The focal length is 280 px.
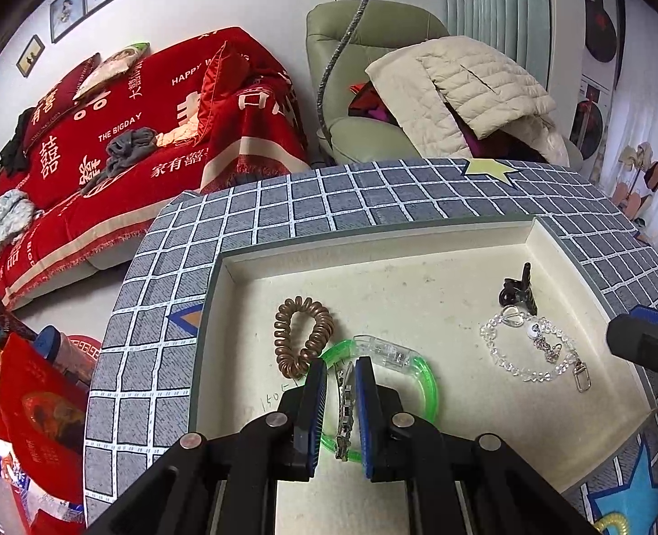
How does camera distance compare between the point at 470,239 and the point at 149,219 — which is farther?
the point at 149,219

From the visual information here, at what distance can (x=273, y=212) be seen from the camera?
1.021 feet

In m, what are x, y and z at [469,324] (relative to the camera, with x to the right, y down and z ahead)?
(0.100, 0.039, 0.178)

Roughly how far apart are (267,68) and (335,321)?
1427 mm

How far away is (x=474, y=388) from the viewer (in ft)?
0.474

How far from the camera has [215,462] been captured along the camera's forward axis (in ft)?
0.198

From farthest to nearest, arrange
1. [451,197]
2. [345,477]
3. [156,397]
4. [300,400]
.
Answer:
1. [451,197]
2. [156,397]
3. [345,477]
4. [300,400]

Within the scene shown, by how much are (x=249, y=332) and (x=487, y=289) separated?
0.614 feet

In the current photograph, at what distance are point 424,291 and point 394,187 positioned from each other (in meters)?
0.170

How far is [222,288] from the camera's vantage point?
0.663ft

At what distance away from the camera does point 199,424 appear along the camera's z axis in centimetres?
12.2

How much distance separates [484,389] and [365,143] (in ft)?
1.968

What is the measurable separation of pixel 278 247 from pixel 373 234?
7.5 cm

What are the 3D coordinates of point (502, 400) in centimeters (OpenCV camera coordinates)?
(10.7, 8.0, 13.5)

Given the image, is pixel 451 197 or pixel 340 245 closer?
pixel 340 245

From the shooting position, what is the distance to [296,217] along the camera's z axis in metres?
0.297

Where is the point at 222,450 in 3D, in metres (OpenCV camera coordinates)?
(-0.032, 0.053, 0.066)

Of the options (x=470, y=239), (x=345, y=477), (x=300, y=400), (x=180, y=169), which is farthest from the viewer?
(x=180, y=169)

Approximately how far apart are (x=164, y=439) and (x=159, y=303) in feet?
0.417

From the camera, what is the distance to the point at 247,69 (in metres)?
0.939

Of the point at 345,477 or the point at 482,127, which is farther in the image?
the point at 482,127

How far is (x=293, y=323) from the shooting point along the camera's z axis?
19.4cm

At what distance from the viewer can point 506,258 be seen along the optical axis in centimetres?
22.3
